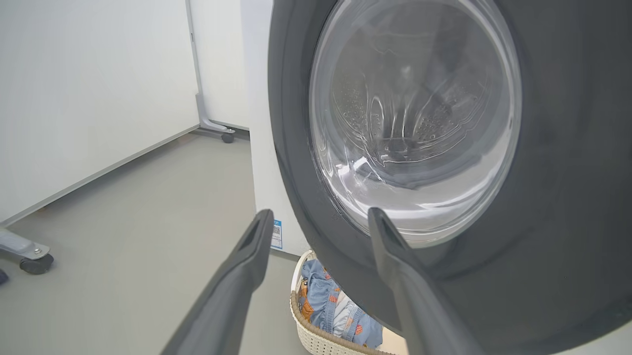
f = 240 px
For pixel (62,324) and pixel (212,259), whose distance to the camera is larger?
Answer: Pixel (212,259)
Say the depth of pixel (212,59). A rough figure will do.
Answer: 1105 mm
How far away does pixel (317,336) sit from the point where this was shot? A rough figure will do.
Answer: 398 mm
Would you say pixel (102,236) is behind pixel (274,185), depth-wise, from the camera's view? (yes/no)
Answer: Yes
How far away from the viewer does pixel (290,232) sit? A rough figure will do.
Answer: 618 mm
